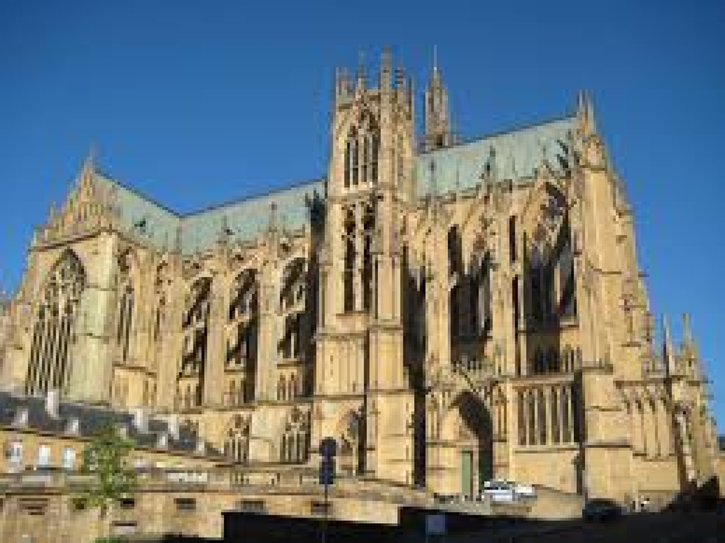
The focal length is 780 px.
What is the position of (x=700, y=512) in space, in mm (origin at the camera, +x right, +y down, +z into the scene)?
(13169, 9378, 30500)

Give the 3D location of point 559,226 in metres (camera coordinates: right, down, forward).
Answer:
(13.48, -3.08, 53.44)

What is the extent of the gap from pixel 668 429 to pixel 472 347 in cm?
1301

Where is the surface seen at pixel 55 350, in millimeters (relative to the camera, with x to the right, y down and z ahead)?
(-25290, 6503, 64438)

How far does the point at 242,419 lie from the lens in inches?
2339

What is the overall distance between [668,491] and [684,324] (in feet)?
47.3

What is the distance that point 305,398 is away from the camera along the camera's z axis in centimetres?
5625

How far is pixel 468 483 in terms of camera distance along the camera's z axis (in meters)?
46.9

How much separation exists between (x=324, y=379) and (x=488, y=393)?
12.0 meters

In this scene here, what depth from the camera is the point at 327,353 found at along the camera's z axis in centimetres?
5356

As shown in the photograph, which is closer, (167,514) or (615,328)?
(167,514)

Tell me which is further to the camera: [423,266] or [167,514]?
[423,266]

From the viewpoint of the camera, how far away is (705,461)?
48.0 meters

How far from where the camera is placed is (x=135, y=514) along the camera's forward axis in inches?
1533

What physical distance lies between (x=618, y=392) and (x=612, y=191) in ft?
59.1

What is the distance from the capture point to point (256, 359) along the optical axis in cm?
6153

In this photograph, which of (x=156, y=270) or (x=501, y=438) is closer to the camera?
(x=501, y=438)

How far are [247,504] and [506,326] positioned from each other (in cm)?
1898

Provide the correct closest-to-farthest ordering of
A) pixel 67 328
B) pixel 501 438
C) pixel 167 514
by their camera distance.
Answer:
1. pixel 167 514
2. pixel 501 438
3. pixel 67 328

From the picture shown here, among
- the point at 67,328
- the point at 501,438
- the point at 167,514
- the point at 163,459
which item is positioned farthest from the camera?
the point at 67,328

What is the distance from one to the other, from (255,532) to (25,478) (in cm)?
2260

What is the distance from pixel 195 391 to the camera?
6575cm

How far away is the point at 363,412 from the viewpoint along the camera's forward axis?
50.5m
